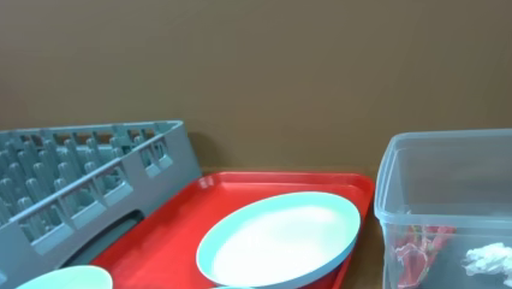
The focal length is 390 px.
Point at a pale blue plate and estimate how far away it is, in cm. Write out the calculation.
Location: (281, 241)
Edge pixels: (200, 270), (360, 217)
Span in the image = √((360 - 200)² + (270 - 217)²) = 169 px
Physical span ≈ 18.7 cm
Depth = focal length × physical span / span in the image = 390 × 18.7 / 169 = 43.2 cm
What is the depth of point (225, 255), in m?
0.452
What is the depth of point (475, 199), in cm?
44.6
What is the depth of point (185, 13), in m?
0.593
